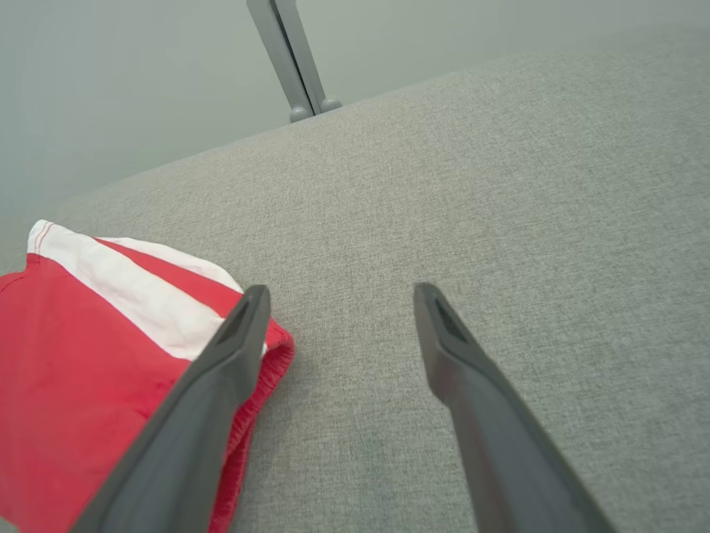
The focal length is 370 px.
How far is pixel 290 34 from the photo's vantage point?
2.033 ft

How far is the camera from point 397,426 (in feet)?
0.538

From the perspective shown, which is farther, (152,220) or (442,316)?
(152,220)

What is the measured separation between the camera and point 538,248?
0.202 metres

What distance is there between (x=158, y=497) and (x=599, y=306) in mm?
189

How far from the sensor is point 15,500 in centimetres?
17.2

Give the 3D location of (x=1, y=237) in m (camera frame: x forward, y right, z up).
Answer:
(0.416, -0.447, 0.037)

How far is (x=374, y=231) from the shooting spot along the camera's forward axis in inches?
9.31

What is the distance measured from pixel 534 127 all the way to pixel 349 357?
21.1cm

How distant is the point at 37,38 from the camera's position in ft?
1.897

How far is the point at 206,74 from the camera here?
25.76 inches

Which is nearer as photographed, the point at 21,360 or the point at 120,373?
the point at 120,373

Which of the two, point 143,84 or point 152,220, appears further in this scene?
point 143,84

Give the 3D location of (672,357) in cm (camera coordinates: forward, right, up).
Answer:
(15.6, 13.1, -3.8)

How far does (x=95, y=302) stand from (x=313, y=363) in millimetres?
175

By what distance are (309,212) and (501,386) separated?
21.0 centimetres

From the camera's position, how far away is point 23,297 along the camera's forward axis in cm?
28.8
